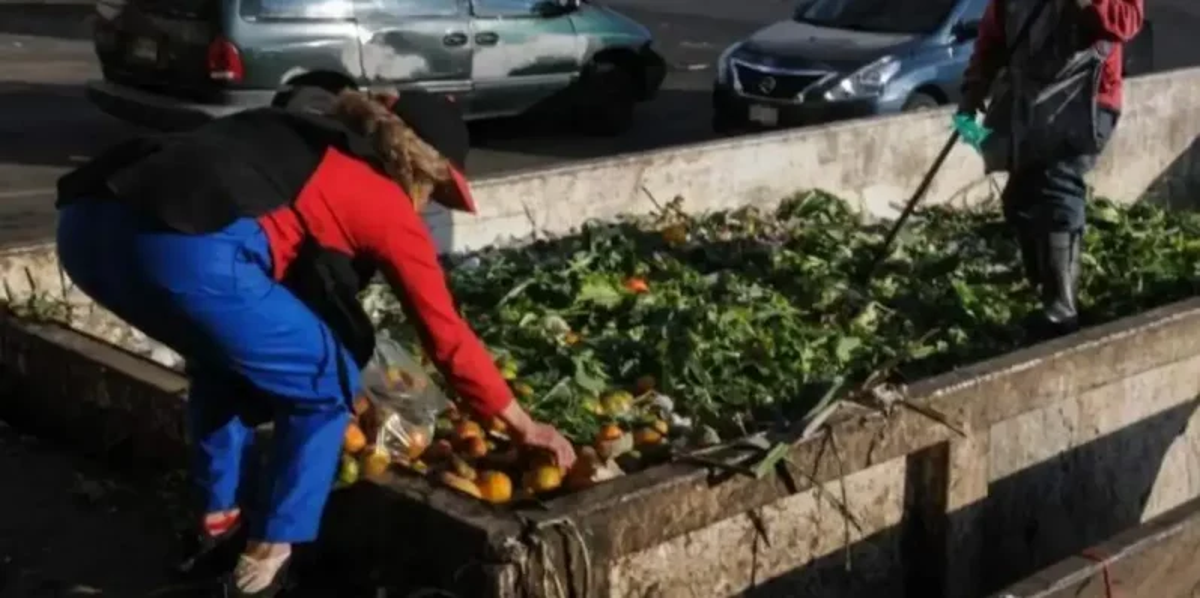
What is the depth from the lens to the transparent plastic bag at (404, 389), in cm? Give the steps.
Edge pixels: (396, 340), (396, 461)
Real span across the line of sight ≈ 35.9 cm
Span in pixels = 461 − 340 = 121 px
Focal length ≈ 1830 px
Distance = focal length × real span ÷ span in pixels = 1830 × 35.9 ÷ 121 = 543.0 cm
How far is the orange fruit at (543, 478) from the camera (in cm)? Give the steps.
Edge pixels: (524, 478), (563, 478)
Real span across the line of sight ≈ 10.1 cm
Span in pixels = 563 − 524 = 39 px
Distance = focal length × real span ÷ span in pixels = 1830 × 10.1 ÷ 39 = 473.9 cm
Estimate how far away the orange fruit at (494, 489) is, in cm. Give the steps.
Edge pixels: (477, 486), (512, 486)
Real span across the line of sight ≈ 9.4 cm
Span in pixels = 512 − 477 = 35 px
Distance = focal length × real span ÷ span in pixels = 1830 × 9.4 ÷ 35 = 491.5 cm
